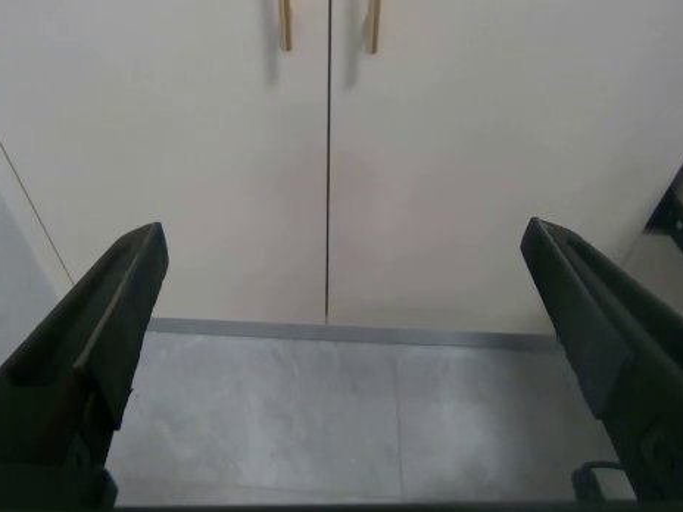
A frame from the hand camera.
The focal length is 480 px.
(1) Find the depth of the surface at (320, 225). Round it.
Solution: Approximately 25 inches.
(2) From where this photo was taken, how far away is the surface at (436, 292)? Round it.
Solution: Estimated at 29 inches.
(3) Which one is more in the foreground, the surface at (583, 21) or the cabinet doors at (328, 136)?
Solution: That would be the surface at (583, 21).
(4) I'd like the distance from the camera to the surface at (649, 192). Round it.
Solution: About 23 inches from the camera.
